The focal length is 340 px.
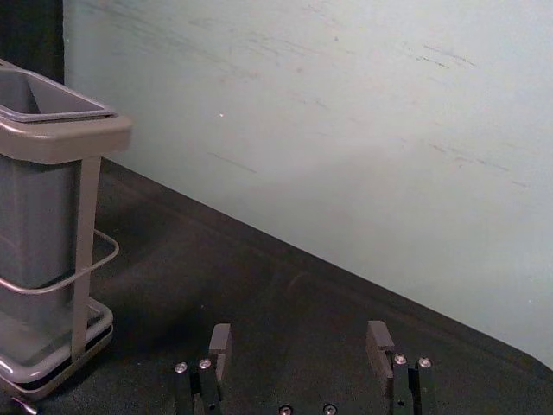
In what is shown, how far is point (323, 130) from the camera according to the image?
0.667 m

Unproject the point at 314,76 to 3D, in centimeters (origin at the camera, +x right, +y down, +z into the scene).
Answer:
(7.3, -24.8, 63.7)

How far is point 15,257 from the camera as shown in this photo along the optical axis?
0.527 ft

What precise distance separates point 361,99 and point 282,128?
0.533 feet

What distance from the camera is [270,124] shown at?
698 millimetres

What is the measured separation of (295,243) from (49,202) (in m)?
0.639

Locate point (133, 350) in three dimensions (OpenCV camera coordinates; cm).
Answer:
(-10.2, 10.2, 24.2)

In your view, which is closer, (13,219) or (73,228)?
(13,219)

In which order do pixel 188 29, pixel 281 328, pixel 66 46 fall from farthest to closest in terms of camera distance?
pixel 66 46
pixel 188 29
pixel 281 328

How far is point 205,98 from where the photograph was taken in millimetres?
721

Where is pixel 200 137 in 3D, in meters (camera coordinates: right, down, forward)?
(-0.169, -0.159, 0.756)

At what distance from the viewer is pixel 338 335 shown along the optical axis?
1.053 feet

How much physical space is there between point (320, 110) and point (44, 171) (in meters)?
0.569

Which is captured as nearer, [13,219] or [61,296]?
[13,219]

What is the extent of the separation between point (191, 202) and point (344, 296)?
0.742 ft

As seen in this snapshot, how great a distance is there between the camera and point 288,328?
310 mm

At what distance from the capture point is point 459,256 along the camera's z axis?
667 millimetres

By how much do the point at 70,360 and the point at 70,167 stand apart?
0.130 meters

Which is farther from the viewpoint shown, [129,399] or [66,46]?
[66,46]

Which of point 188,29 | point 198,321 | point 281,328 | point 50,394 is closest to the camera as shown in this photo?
point 50,394

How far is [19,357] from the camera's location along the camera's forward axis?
0.192m

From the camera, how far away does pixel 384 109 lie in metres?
0.619

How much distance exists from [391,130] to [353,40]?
173mm
